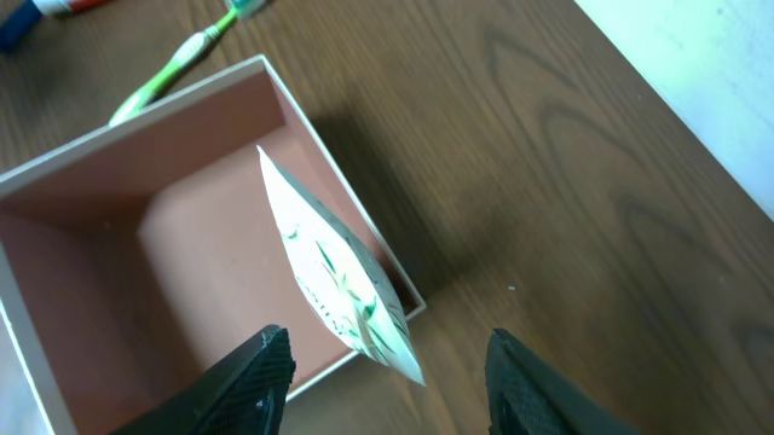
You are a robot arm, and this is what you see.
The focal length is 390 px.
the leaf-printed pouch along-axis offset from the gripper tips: 2.1 inches
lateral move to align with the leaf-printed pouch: Left 0.6 inches
